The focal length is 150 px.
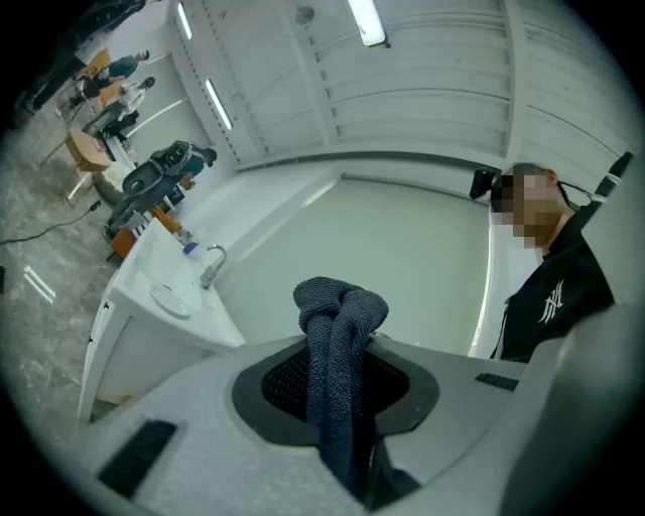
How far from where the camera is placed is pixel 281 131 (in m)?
2.354

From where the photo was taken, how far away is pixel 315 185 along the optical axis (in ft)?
5.569

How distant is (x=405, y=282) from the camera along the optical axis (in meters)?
0.797

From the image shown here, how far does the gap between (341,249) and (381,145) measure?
4.521 feet

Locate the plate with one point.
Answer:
[169,298]

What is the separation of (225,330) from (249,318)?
260mm

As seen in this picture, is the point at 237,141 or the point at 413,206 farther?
the point at 237,141

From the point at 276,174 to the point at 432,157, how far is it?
2309 mm

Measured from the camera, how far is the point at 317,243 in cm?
119.0

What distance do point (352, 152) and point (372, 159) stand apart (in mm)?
346

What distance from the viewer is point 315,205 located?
161.6 cm

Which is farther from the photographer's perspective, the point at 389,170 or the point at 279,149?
the point at 279,149

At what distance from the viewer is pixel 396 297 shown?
756mm

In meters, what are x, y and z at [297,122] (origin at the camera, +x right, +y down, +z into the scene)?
(-0.485, -2.268, 2.028)

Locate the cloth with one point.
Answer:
[338,302]

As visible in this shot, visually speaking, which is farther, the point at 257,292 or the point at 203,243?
the point at 203,243

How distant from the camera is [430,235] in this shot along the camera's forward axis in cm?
96.5

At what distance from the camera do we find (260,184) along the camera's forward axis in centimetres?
221.6

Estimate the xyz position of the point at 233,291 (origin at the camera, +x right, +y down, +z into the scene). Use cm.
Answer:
(-72.6, 26.4, 106.1)
